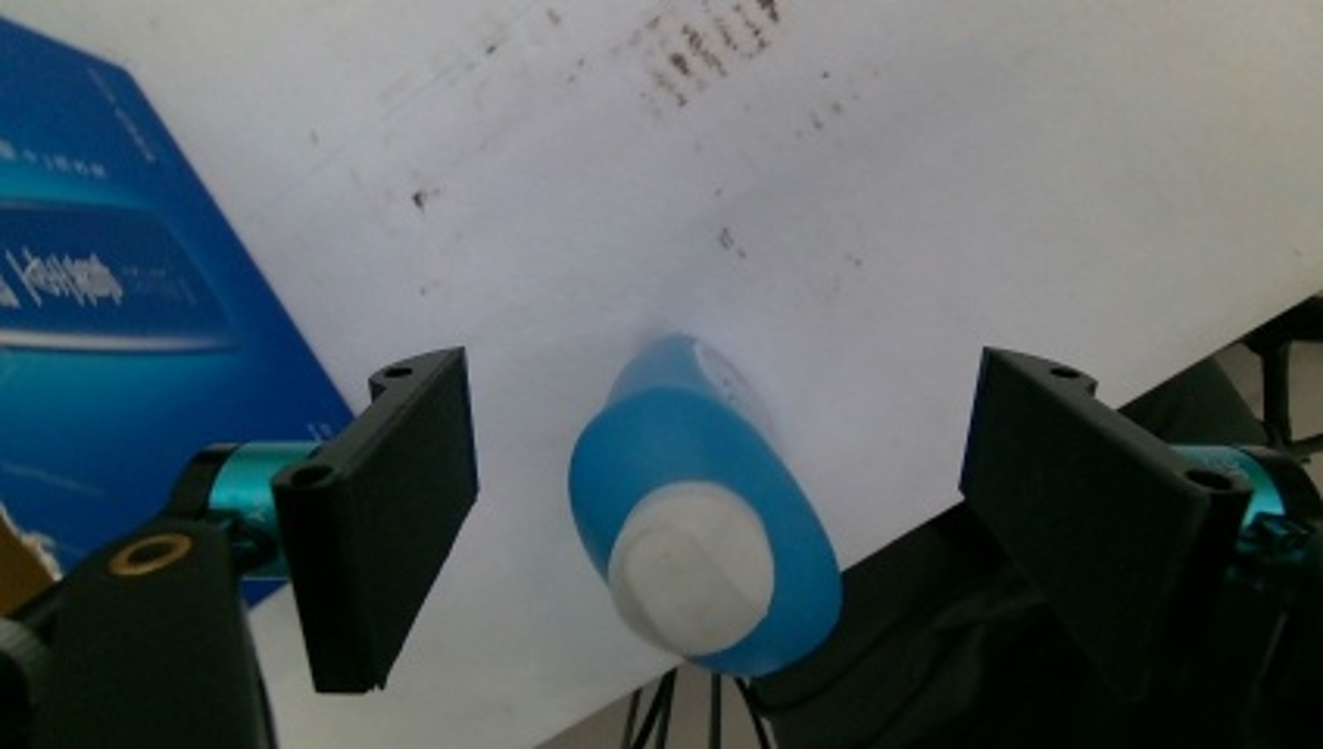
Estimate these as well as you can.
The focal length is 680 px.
| closest between the blue box and the bottle | The bottle. |
| measured distance the bottle at x=700, y=528 to the blue box at x=157, y=366 | 22 cm. |
| the white cap measured width | 3 cm. |
